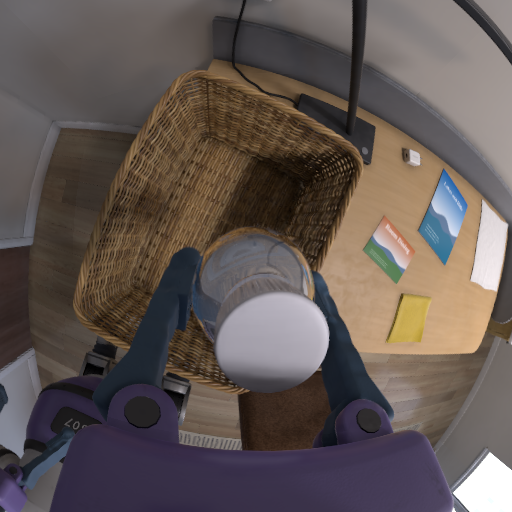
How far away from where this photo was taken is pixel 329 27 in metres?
0.265

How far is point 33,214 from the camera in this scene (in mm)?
979

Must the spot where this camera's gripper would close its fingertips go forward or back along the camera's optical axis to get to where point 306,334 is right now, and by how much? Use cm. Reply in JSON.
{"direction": "back", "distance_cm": 7.9}

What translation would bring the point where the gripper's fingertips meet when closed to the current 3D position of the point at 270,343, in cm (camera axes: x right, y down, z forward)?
(0.8, 0.6, -7.9)

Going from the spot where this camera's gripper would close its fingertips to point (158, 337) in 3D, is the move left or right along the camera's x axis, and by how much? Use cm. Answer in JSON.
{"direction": "left", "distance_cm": 2.8}

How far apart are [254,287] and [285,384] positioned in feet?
0.094

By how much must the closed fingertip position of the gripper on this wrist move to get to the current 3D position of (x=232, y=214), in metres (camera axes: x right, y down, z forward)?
(-0.041, -0.095, 0.308)

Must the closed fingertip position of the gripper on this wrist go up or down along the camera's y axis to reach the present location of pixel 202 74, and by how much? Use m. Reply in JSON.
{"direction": "up", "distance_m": 0.248}

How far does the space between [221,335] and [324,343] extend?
0.027 metres

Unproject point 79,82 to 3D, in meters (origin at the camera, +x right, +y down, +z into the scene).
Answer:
(-0.665, -0.654, 0.520)

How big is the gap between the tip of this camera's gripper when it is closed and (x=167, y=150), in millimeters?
294

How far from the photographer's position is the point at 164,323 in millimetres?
78

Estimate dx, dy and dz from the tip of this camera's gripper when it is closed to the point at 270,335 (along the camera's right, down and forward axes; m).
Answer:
(0.008, 0.004, -0.080)

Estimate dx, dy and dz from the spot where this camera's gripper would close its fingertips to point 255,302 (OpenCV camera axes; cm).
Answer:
(0.4, -0.5, -8.1)

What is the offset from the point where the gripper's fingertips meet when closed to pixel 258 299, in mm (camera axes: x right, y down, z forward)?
(5, -5, -81)

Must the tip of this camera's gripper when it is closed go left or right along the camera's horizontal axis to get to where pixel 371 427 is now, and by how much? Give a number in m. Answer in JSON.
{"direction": "right", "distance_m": 0.038}

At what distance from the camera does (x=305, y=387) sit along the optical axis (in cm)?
69.6

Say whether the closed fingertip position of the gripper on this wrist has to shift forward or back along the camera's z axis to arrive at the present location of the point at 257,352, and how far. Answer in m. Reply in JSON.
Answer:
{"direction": "back", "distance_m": 0.079}

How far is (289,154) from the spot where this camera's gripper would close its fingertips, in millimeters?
301

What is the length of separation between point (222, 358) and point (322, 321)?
0.089ft
